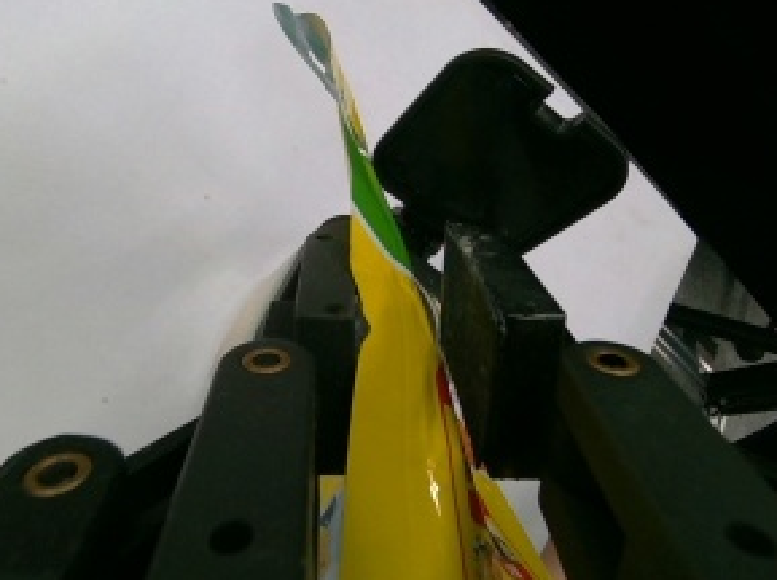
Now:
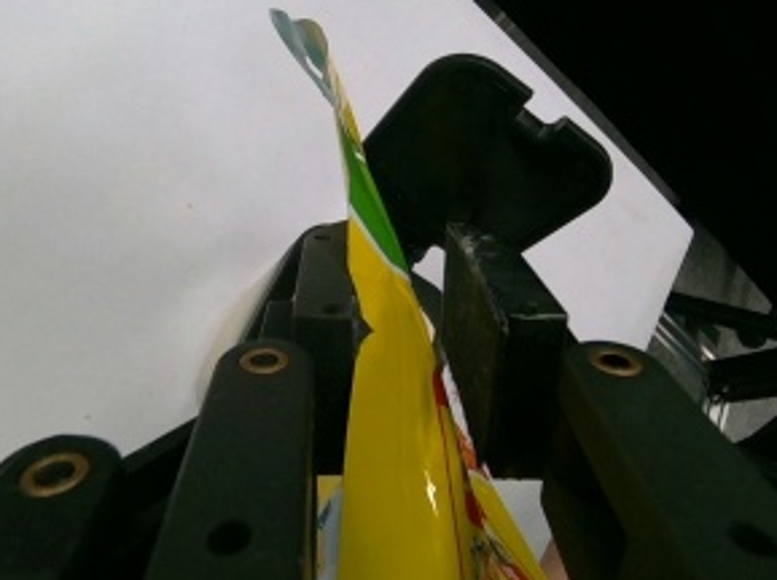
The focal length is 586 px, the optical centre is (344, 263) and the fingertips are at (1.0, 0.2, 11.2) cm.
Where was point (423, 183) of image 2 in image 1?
[439, 179]
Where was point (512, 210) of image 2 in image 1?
[525, 206]
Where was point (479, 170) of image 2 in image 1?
[497, 164]
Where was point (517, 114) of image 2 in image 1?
[537, 108]
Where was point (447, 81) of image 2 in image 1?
[470, 75]
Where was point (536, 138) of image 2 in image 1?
[555, 132]
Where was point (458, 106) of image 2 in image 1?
[478, 100]
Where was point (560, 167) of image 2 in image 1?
[576, 163]
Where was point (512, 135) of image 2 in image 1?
[525, 132]
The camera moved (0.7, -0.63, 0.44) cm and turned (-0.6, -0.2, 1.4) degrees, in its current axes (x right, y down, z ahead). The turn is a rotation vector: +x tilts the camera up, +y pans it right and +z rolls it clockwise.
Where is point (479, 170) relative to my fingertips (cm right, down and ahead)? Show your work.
In image 1: (497, 164)
Lens distortion: small
With the camera's turn undone = (497, 164) rotated by (0.6, 0.2, -1.4) degrees = (497, 154)
Disparity in x = 497 − 479 = 18 px
Pixels from centre = 497 − 344 = 153 px
Depth = (focal length × move right − pixels from centre × move ahead) ÷ disparity = (586 × 0.7 − 153 × 0.44) ÷ 18 = (410.2 − 67.32) ÷ 18 = 342.88 ÷ 18 = 19.0 cm
Right of the camera = (x − centre x) × depth ÷ focal length = (479 − 344) × 19.0 ÷ 586 = 4.4 cm
Down from the camera = (y − centre y) × depth ÷ focal length = (170 − 263) × 19.0 ÷ 586 = -3.0 cm
Offset = (right, down, depth) − fingertips = (4.4, -3.0, 19.0) − (1.0, 0.2, 11.2) = (3.4, -3.2, 7.8) cm
Between the fingers? no
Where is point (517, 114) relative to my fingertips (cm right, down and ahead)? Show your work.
In image 1: (537, 108)
Lens distortion: small
With the camera's turn undone = (537, 108) rotated by (0.6, 0.2, -1.4) degrees = (536, 97)
Disparity in x = 536 − 517 = 19 px
Pixels from centre = 536 − 344 = 192 px
Depth = (focal length × move right − pixels from centre × move ahead) ÷ disparity = (586 × 0.7 − 192 × 0.44) ÷ 19 = (410.2 − 84.48) ÷ 19 = 325.72 ÷ 19 = 17.1 cm
Right of the camera = (x − centre x) × depth ÷ focal length = (517 − 344) × 17.1 ÷ 586 = 5.0 cm
Down from the camera = (y − centre y) × depth ÷ focal length = (114 − 263) × 17.1 ÷ 586 = -4.3 cm
Offset = (right, down, depth) − fingertips = (5.0, -4.3, 17.1) − (1.0, 0.2, 11.2) = (4.0, -4.5, 5.9) cm
Between the fingers? no
